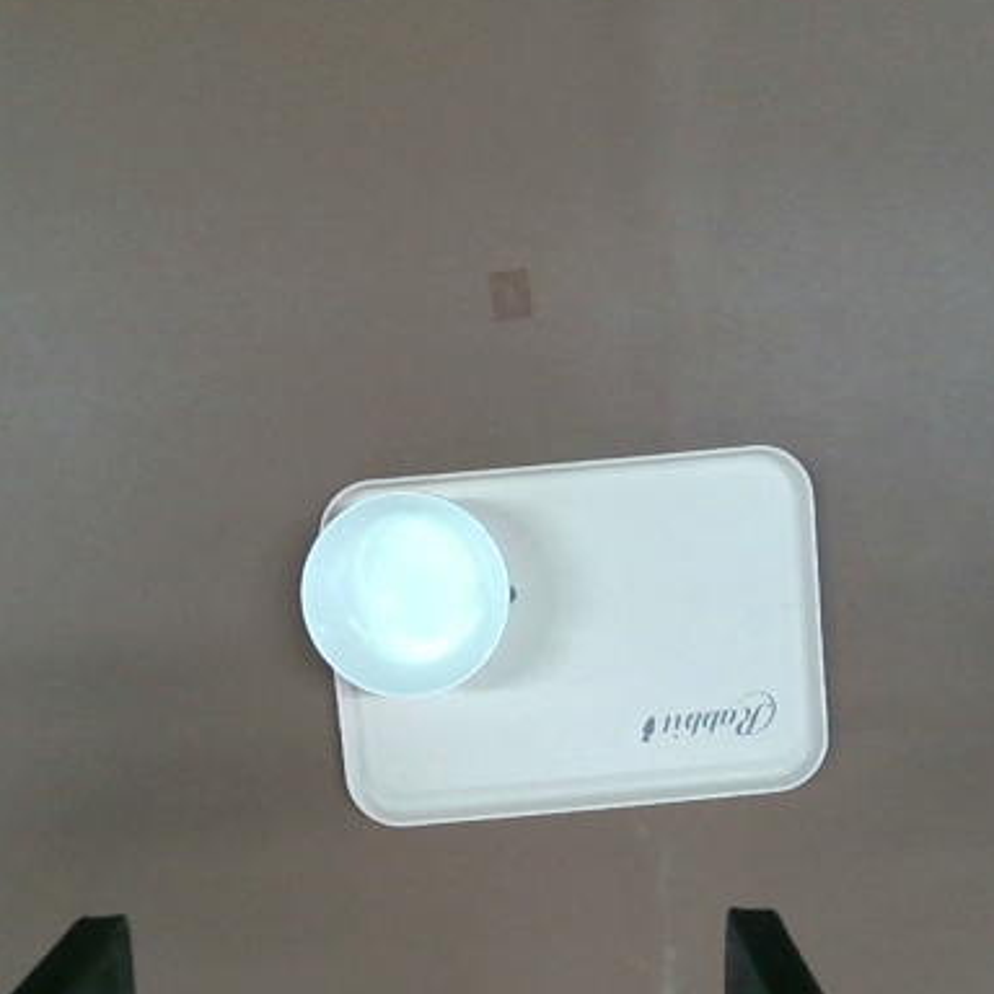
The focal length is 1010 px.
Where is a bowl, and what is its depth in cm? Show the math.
Pixel: (405, 591)
Edge pixels: (301, 595), (508, 595)
Apparent size = 508 - 301 = 207 px
True size ≈ 11.9 cm
Depth = focal length * true size / apparent size = 1010 * 11.9 / 207 = 58.1 cm
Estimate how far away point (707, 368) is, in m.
0.618
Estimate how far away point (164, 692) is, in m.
0.634
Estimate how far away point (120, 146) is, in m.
0.604
